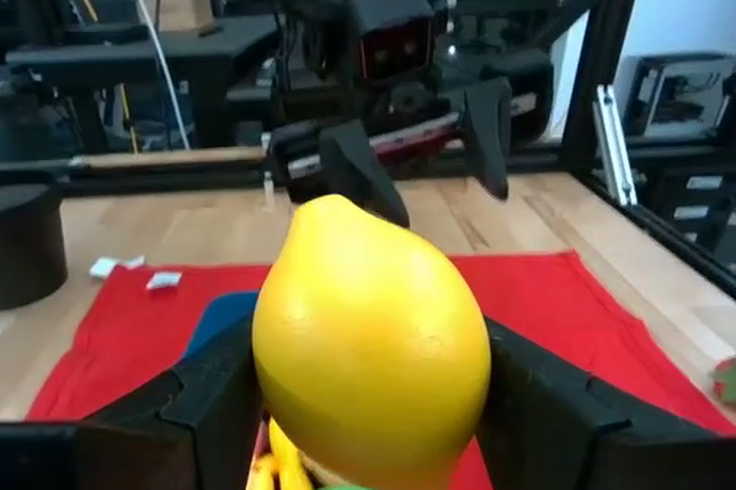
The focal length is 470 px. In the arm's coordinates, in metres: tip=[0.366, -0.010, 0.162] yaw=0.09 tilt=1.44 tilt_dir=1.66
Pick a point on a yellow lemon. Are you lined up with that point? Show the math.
Yellow lemon: at (368, 342)
Going straight down, the gripper lands at: (365, 334)
Error right in the picture ≈ -0.001 m
Error up in the picture ≈ -0.027 m
Picture right, in the arm's axes = (cos(yaw), sin(yaw)) = (cos(0.09), sin(0.09)) = (0.996, 0.090)
Picture up, in the arm's axes = (-sin(yaw), cos(yaw)) = (-0.090, 0.996)
Move = error right × picture right + error up × picture up = -0.001 × (0.996, 0.090) + (-0.027) × (-0.090, 0.996) = (0.001, -0.027) m
Goal = tip + move = (0.366, -0.010) + (0.001, -0.027) = (0.367, -0.037) m
Distance to move = √(0.001² + (-0.027)²) = 0.027 m
Lined up (within 0.02 m)? 0.027 ≥ 0.02, so no
